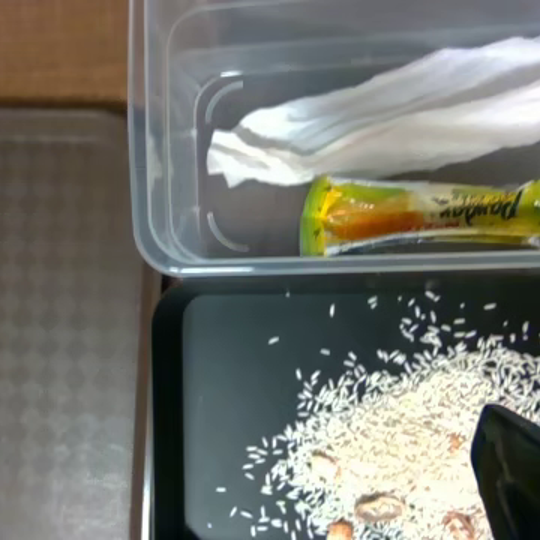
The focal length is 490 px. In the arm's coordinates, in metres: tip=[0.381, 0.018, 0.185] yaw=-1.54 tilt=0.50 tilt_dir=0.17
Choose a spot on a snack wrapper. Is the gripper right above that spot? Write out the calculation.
Snack wrapper: at (366, 215)
Going straight down, the gripper lands at: (251, 348)
Offset right in the picture: about 0.062 m
Offset up in the picture: about 0.075 m
Picture right, in the arm's axes = (cos(yaw), sin(yaw)) = (cos(-1.54), sin(-1.54)) = (0.031, -1.000)
Picture up, in the arm's axes = (-sin(yaw), cos(yaw)) = (1.000, 0.031)
Move = offset right * picture right + offset up * picture up = 0.062 * (0.031, -1.000) + 0.075 * (1.000, 0.031) = (0.077, -0.060) m
Goal = tip + move = (0.381, 0.018) + (0.077, -0.060) = (0.458, -0.042) m
Distance to move = sqrt(0.077^2 + (-0.060)^2) = 0.098 m
Lined up (within 0.02 m)? 0.098 >= 0.02, so no
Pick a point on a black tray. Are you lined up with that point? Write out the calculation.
Black tray: at (225, 384)
Going straight down, the gripper lands at: (251, 348)
Offset right in the picture: about -0.016 m
Offset up in the picture: about -0.022 m
Picture right, in the arm's axes = (cos(yaw), sin(yaw)) = (cos(-1.54), sin(-1.54)) = (0.031, -1.000)
Picture up, in the arm's axes = (-sin(yaw), cos(yaw)) = (1.000, 0.031)
Move = offset right * picture right + offset up * picture up = -0.016 * (0.031, -1.000) + (-0.022) * (1.000, 0.031) = (-0.022, 0.015) m
Goal = tip + move = (0.381, 0.018) + (-0.022, 0.015) = (0.359, 0.033) m
Distance to move = sqrt((-0.022)^2 + 0.015^2) = 0.027 m
Lined up (within 0.02 m)? 0.027 >= 0.02, so no
